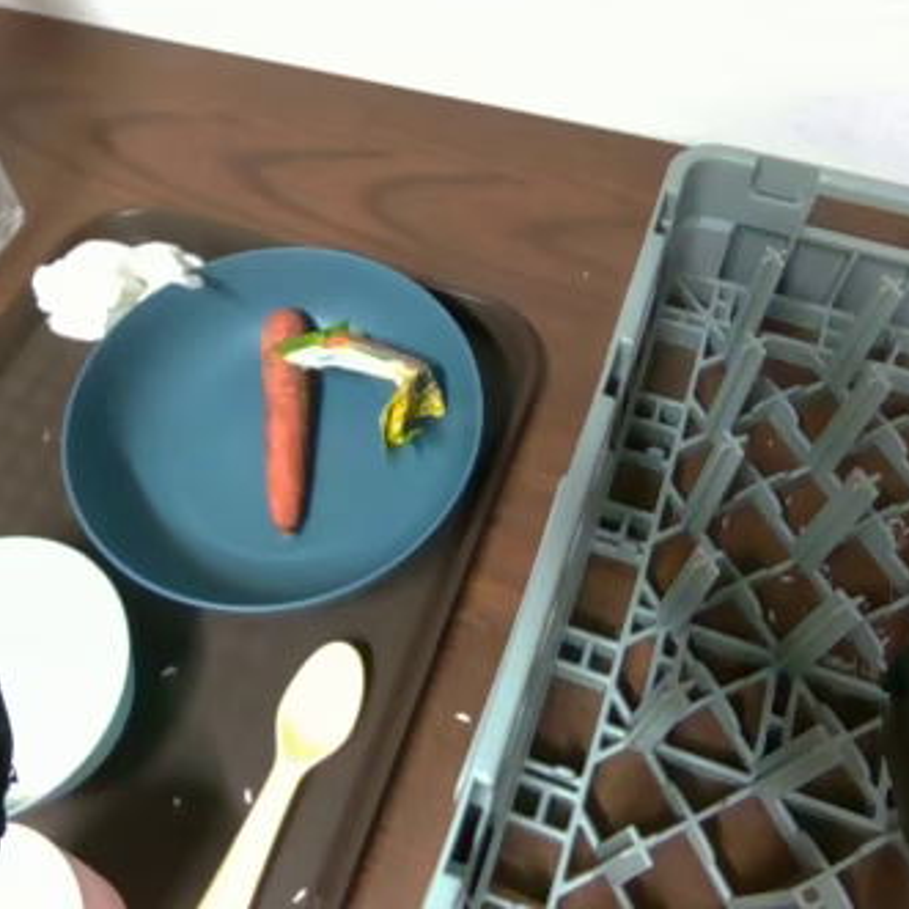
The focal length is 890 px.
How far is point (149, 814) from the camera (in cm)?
37.8
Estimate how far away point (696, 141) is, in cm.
58.1
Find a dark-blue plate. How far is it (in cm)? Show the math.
Pixel: (166, 418)
Edges: (64, 429), (481, 429)
Apparent span = 481 − 64 = 417 px
Real span ≈ 20.4 cm
Depth = focal length × real span ÷ apparent span = 890 × 20.4 ÷ 417 = 43.5 cm
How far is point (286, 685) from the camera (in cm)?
40.5
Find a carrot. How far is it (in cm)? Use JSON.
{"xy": [286, 322], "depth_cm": 48.1}
